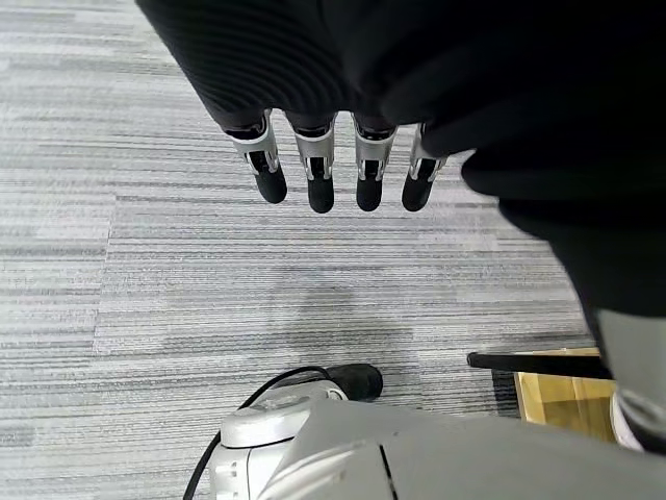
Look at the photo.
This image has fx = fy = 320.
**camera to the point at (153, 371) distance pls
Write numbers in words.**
fifty-six centimetres

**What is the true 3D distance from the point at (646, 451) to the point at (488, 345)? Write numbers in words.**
fifty-eight centimetres

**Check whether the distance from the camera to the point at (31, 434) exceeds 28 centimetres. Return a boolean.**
true

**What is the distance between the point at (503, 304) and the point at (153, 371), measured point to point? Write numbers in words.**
sixty-six centimetres

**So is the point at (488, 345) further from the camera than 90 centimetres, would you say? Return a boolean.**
false

